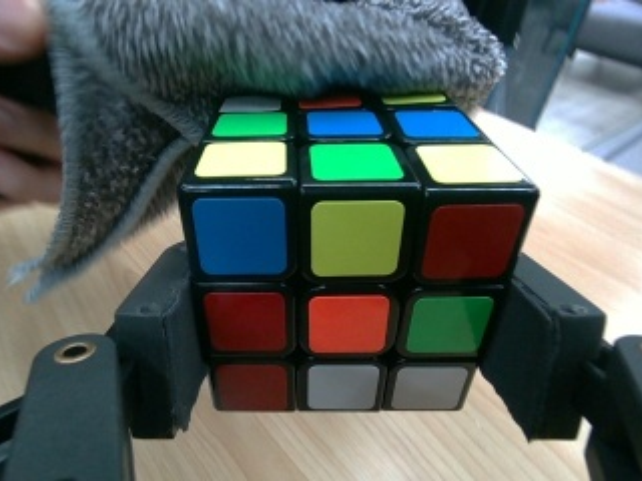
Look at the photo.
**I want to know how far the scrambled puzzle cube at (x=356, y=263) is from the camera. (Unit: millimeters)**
74 mm

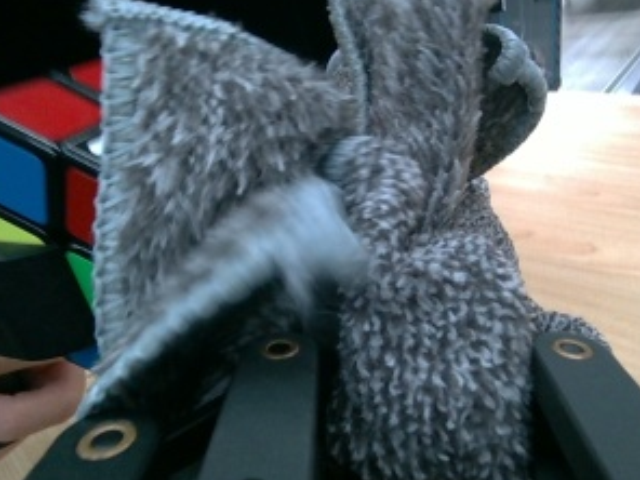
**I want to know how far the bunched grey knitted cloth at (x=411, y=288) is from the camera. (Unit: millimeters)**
70 mm

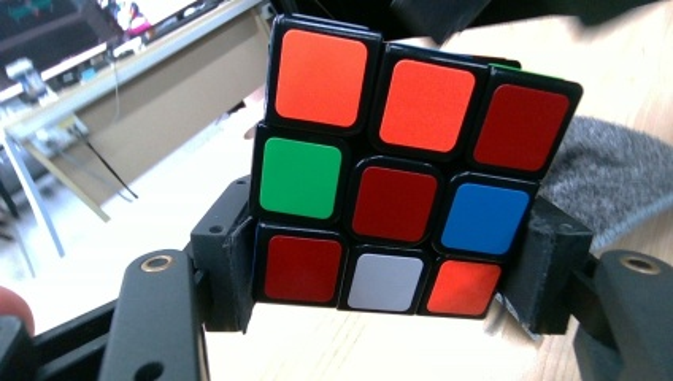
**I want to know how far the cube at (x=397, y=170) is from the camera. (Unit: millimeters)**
74 mm

